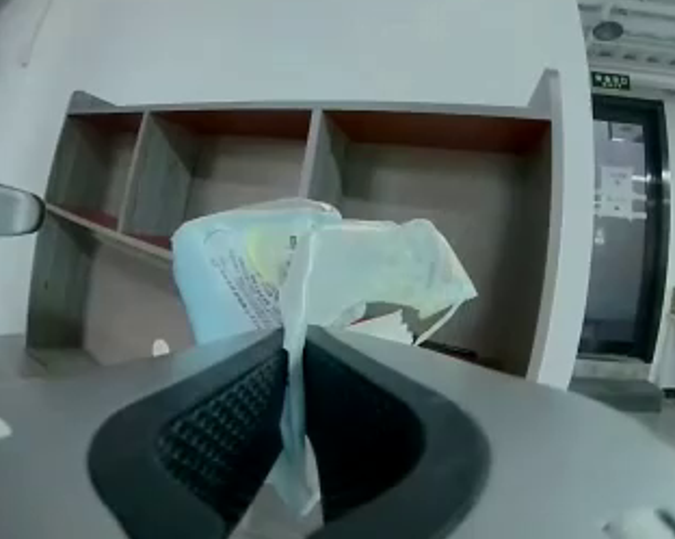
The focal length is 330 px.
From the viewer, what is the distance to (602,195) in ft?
8.426

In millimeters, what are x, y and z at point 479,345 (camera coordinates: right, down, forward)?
(183, 104, 429)

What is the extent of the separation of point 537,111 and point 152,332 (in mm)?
714

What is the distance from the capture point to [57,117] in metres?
0.748

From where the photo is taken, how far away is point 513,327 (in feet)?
1.243

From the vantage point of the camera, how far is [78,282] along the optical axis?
0.668 meters

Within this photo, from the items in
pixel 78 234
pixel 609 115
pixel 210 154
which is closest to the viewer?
pixel 210 154

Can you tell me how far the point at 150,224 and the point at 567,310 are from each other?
24.74 inches

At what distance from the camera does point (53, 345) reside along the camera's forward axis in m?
0.636

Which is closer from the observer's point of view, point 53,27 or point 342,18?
point 342,18

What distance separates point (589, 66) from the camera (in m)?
1.894

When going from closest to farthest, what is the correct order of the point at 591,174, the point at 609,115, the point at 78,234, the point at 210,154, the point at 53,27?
the point at 591,174, the point at 210,154, the point at 78,234, the point at 53,27, the point at 609,115

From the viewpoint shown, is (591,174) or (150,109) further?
(150,109)

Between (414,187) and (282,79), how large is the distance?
0.298 m

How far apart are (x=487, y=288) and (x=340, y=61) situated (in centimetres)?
40.7

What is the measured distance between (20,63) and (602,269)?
14.384 feet

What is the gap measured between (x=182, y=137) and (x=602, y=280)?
345.1cm

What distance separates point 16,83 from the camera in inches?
36.00

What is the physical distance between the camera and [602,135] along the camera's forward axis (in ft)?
8.169

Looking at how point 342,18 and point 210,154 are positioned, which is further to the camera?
point 210,154

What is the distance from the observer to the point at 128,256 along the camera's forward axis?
62.7cm

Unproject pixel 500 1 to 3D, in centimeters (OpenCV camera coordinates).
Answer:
(26.9, -39.0, 36.7)

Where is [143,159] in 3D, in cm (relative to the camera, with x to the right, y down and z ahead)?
(-31.1, -16.3, 44.8)
